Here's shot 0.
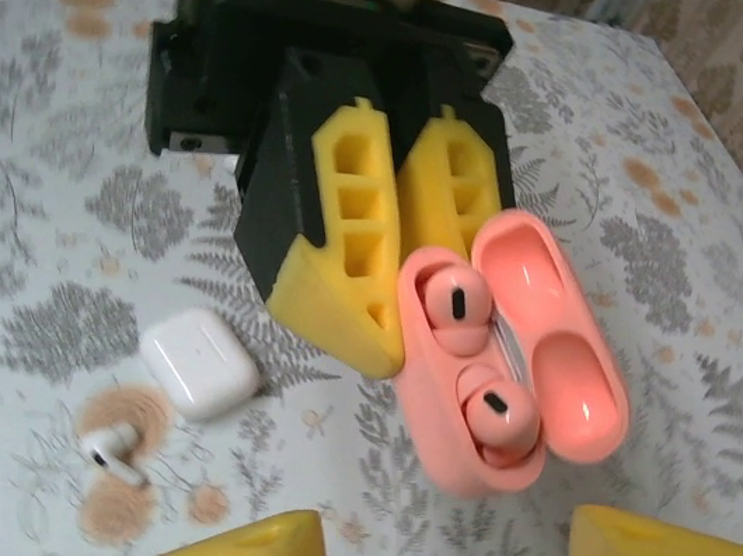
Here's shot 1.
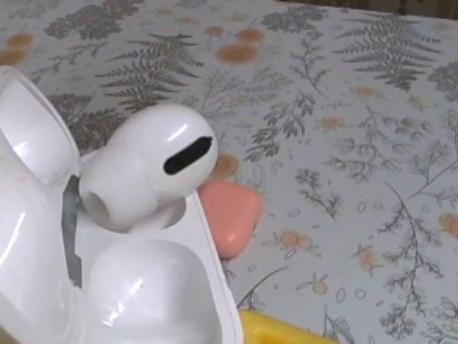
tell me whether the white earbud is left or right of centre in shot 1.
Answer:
left
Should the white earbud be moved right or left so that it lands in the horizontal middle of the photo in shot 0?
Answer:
right
